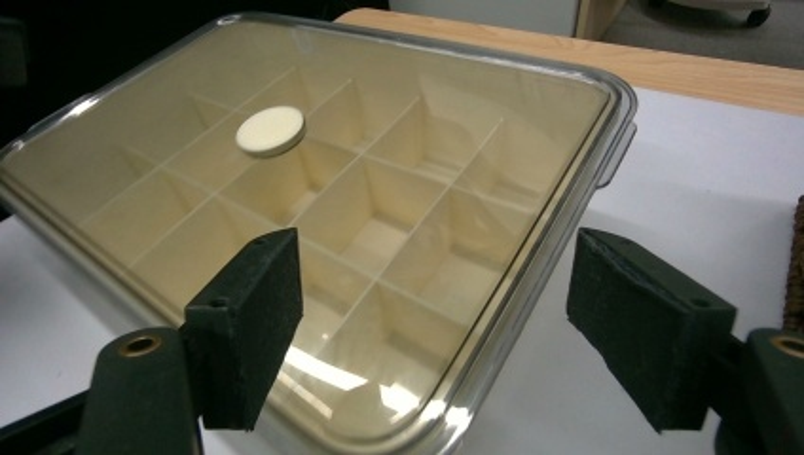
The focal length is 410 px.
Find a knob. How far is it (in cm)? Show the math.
Location: (270, 131)
Opposite edges: (241, 147), (303, 115)
Size in the image = √((303 - 241)² + (147 - 115)²) = 70 px
True size ≈ 3.4 cm
Distance from the camera = focal length · true size / size in the image = 410 · 3.4 / 70 = 19.9 cm
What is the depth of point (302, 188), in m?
0.28
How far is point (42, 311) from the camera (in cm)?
25.6
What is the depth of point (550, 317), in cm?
20.6
